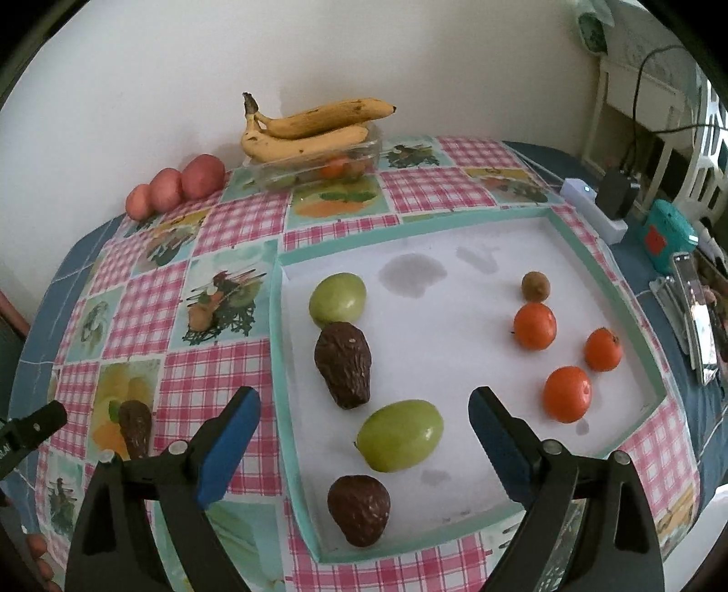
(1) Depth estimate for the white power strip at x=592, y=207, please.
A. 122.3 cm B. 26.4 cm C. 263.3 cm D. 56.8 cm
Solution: B.
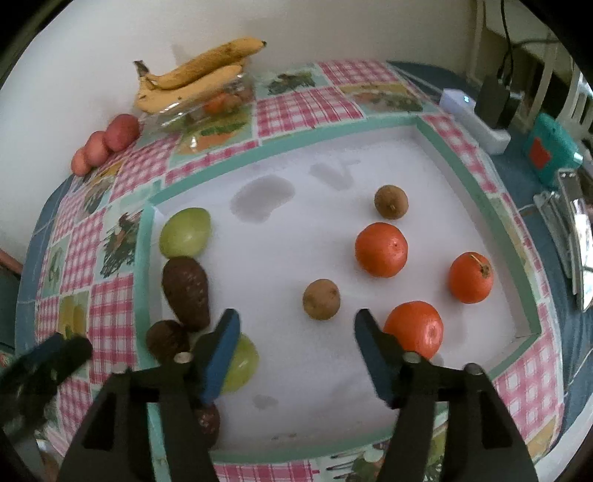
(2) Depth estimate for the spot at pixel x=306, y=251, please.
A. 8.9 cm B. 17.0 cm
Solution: B.
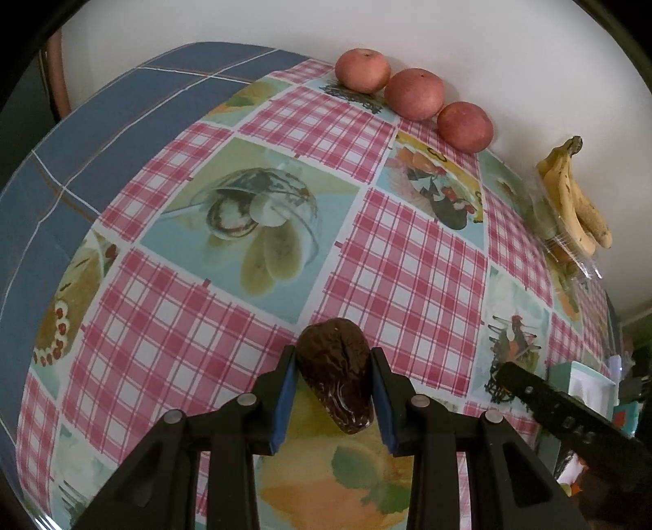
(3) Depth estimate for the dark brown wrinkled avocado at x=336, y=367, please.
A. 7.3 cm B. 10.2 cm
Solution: B.
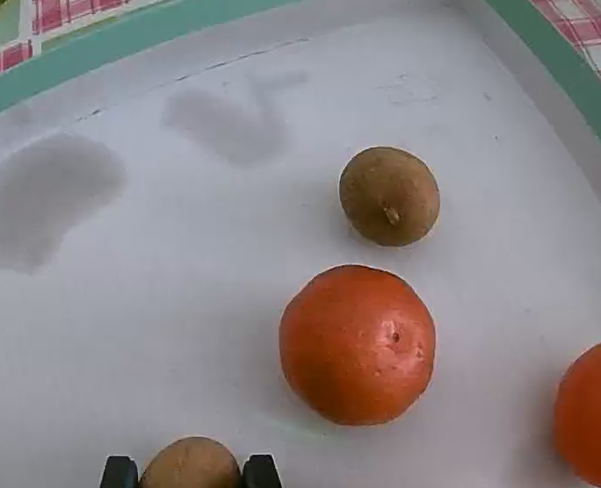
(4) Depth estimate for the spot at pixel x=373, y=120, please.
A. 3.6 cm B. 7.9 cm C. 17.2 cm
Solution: C.
